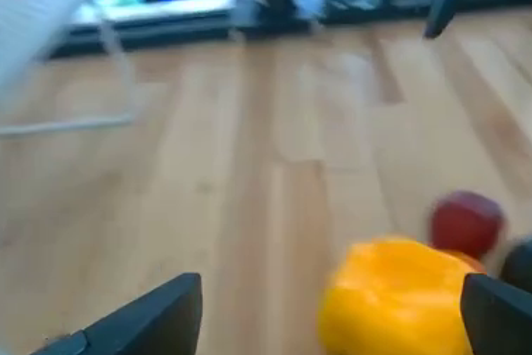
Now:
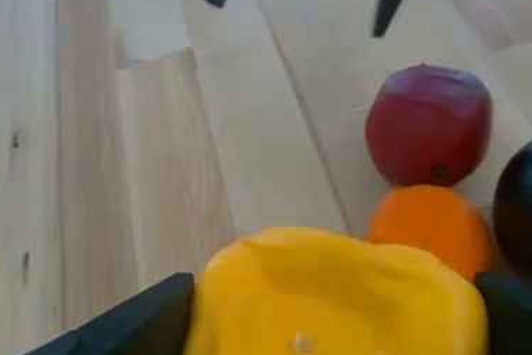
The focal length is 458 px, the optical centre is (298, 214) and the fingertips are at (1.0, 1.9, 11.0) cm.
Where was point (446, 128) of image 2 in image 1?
[475, 224]
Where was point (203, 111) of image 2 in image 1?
[324, 197]
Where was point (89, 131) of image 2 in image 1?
[251, 192]
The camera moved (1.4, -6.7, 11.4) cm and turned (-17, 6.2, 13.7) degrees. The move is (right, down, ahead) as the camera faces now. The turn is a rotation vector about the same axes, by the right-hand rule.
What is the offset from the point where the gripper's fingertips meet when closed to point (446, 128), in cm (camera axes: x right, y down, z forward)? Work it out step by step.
Same point in image 1: (475, 224)
Lens distortion: small
With the camera's turn undone = (475, 224) rotated by (17, -6.2, -13.7) degrees = (409, 50)
Disparity in y = 50 − 128 = -78 px
Pixels from centre = 50 − 214 = -164 px
Depth = (focal length × move down − pixels from centre × move ahead) / disparity = (458 × (-6.7) − (-164) × 11.4) / (-78) = (-3068.6 − (-1869.6)) / (-78) = -1199 / (-78) = 15.4 cm
Right of the camera = (x − centre x) × depth / focal length = (446 − 298) × 15.4 / 458 = 5.0 cm
Down from the camera = (y − centre y) × depth / focal length = (128 − 214) × 15.4 / 458 = -2.9 cm
Offset = (right, down, depth) − fingertips = (5.0, -2.9, 15.4) − (1.0, 1.9, 11.0) = (4.0, -4.8, 4.4) cm
Would the fingertips close on that exact spot? no
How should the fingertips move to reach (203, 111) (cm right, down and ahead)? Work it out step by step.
Same point in image 1: (324, 197)
Lens distortion: small
With the camera's turn undone = (324, 197) rotated by (17, -6.2, -13.7) degrees = (253, 56)
Disparity in y = 56 − 111 = -55 px
Pixels from centre = 56 − 214 = -158 px
Depth = (focal length × move down − pixels from centre × move ahead) / disparity = (458 × (-6.7) − (-158) × 11.4) / (-55) = (-3068.6 − (-1801.2)) / (-55) = -1267.4 / (-55) = 23.0 cm
Right of the camera = (x − centre x) × depth / focal length = (203 − 298) × 23.0 / 458 = -4.8 cm
Down from the camera = (y − centre y) × depth / focal length = (111 − 214) × 23.0 / 458 = -5.2 cm
Offset = (right, down, depth) − fingertips = (-4.8, -5.2, 23.0) − (1.0, 1.9, 11.0) = (-5.8, -7.1, 12.0) cm
Would the fingertips close on that exact spot? no
